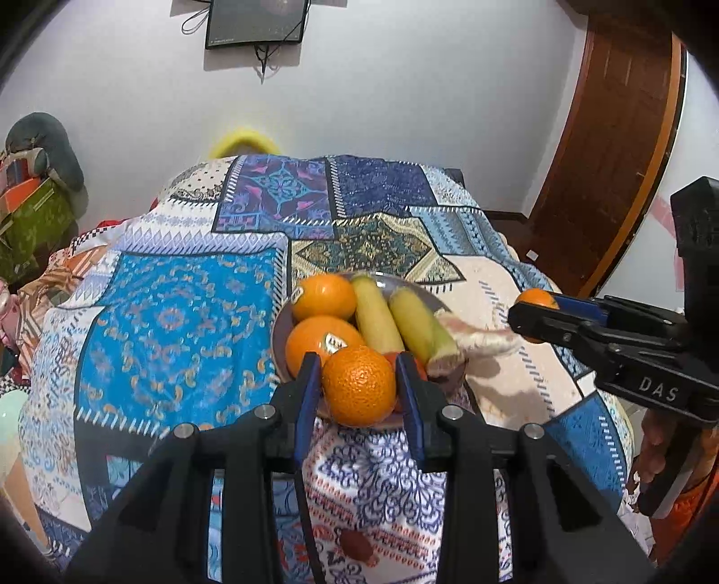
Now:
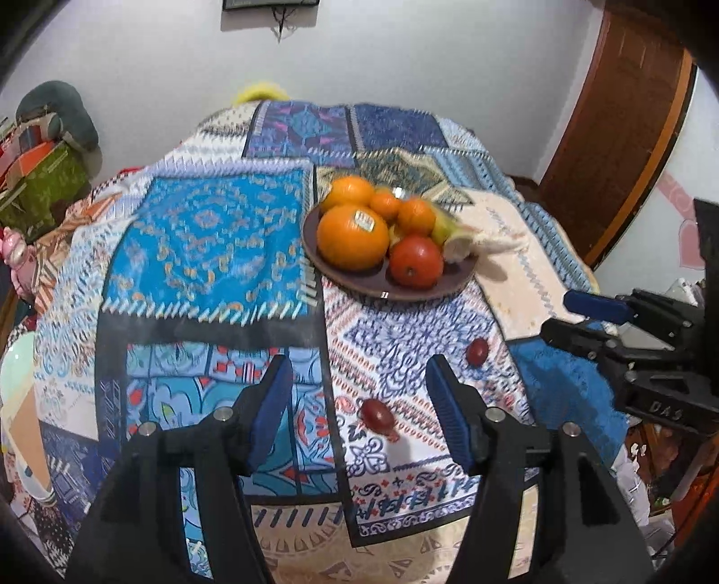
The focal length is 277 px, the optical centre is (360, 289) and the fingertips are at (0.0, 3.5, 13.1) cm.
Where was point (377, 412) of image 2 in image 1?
[355, 542]
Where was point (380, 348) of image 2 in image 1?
[358, 477]
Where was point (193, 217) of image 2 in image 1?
[157, 316]
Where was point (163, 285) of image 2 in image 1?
[131, 399]
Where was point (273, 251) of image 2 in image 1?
[241, 368]
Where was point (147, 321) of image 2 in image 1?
[121, 434]
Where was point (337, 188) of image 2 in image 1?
[310, 291]
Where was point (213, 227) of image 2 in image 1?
[178, 329]
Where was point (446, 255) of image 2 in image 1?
[431, 371]
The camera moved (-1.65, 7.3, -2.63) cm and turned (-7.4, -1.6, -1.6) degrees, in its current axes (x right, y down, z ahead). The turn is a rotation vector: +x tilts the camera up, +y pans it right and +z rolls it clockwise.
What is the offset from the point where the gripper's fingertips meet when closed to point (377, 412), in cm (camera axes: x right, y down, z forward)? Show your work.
In image 1: (355, 542)
Lens distortion: too large to triangulate
Estimated depth ~ 17.6 cm
Right of the camera ~ 1.1 cm
Down from the camera ~ 8.4 cm
Offset = (right, down, depth) - fingertips = (1.1, 8.4, 17.6) - (0.0, 3.5, 13.1) = (1.1, 4.9, 4.5) cm
Is that point where the fingertips would close? no
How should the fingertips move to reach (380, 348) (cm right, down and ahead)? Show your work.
In image 1: (358, 477)
Lens distortion: too large to triangulate
Estimated depth ~ 22.4 cm
Right of the camera = (x - centre x) * depth / focal length = (380 - 360) * 22.4 / 277 = 1.6 cm
Down from the camera = (y - centre y) * depth / focal length = (348 - 289) * 22.4 / 277 = 4.8 cm
Offset = (right, down, depth) - fingertips = (1.6, 4.8, 22.4) - (0.0, 3.5, 13.1) = (1.6, 1.3, 9.3) cm
Is that point where the fingertips would close? no
